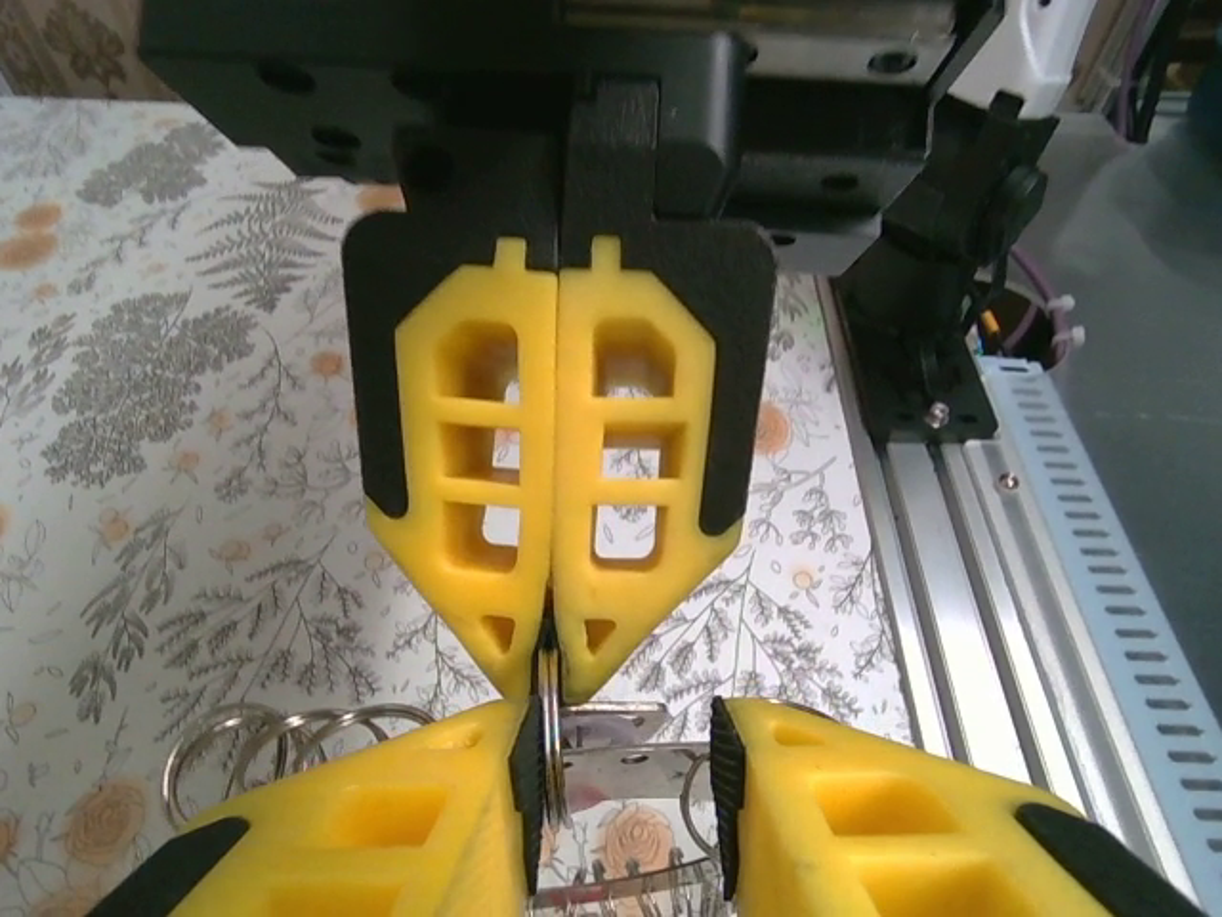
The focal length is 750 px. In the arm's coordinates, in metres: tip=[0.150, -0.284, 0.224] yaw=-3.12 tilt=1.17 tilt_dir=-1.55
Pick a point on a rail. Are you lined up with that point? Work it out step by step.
Rail: pixel (1032, 574)
Going straight down, the gripper lands: below the picture
Error right in the picture ~ 0.195 m
Error up in the picture ~ 0.155 m
Picture right, in the arm's axes = (cos(yaw), sin(yaw)) = (cos(-3.12), sin(-3.12)) = (-1.000, -0.022)
Picture up, in the arm's axes = (-sin(yaw), cos(yaw)) = (0.022, -1.000)
Move = error right * picture right + error up * picture up = 0.195 * (-1.000, -0.022) + 0.155 * (0.022, -1.000) = (-0.192, -0.159) m
Goal = tip + move = (0.150, -0.284) + (-0.192, -0.159) = (-0.042, -0.443) m
Distance to move = sqrt((-0.192)**2 + (-0.159)**2) = 0.249 m
Lined up (within 0.02 m)? 0.249 >= 0.02, so no
